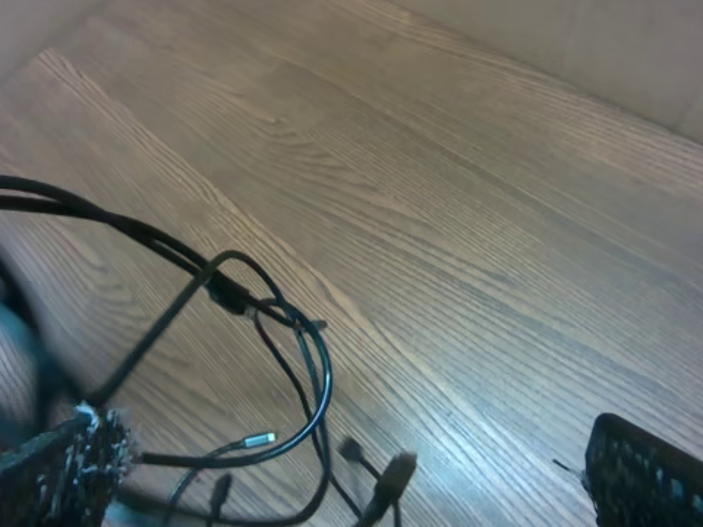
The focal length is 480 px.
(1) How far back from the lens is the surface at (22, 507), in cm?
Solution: 6.6 cm
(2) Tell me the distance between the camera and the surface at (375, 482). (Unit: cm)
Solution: 42.0 cm
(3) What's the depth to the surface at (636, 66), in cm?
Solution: 49.3 cm
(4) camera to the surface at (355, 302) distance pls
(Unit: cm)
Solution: 49.8 cm
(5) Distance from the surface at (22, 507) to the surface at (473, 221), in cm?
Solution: 48.8 cm
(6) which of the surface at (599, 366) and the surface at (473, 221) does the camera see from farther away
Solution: the surface at (473, 221)
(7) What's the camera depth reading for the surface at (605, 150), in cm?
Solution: 51.9 cm
